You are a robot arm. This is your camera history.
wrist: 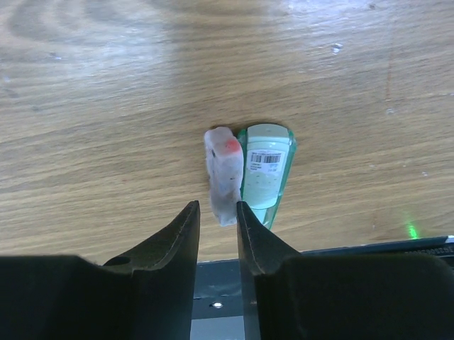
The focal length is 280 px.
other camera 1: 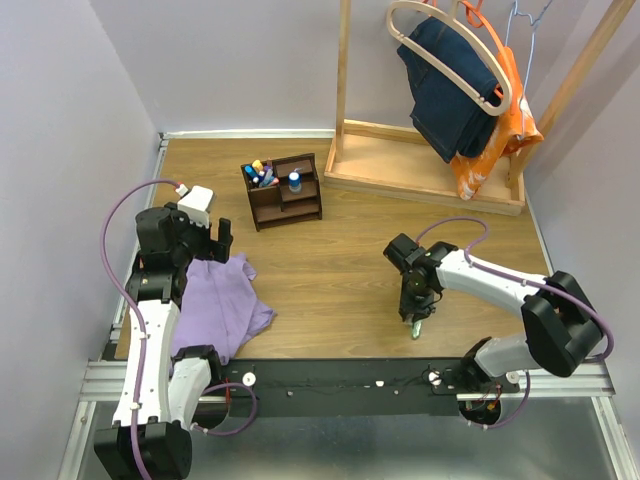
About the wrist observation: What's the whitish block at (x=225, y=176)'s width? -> 1.7 cm.
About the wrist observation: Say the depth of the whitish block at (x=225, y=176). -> 12.5 cm.
